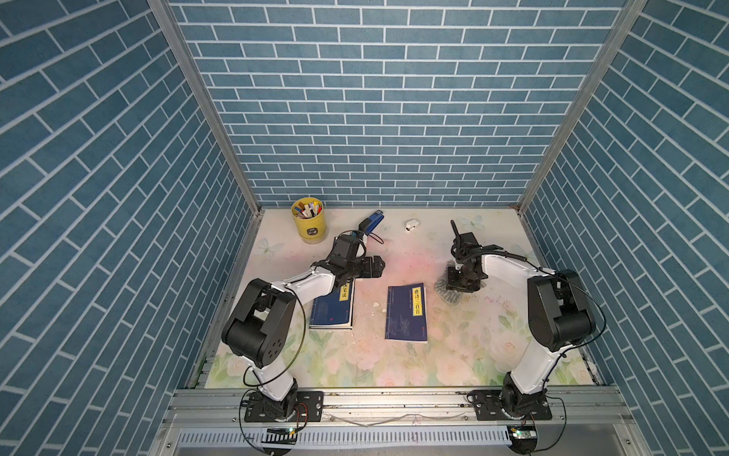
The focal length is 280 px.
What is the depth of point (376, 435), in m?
0.716
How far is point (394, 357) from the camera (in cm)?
84.0
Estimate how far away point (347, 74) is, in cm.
84.3
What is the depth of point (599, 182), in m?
0.845
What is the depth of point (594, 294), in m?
0.862
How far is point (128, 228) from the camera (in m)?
0.629
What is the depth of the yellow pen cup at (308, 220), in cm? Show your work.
Edge pixels: (306, 196), (310, 244)
Real span ≈ 18.3 cm
Span in the image = √((310 − 306)² + (244 − 196)²) = 48 px
Distance = focal length × real span ÷ span in the image = 280 × 18.3 ÷ 48 = 106.8 cm
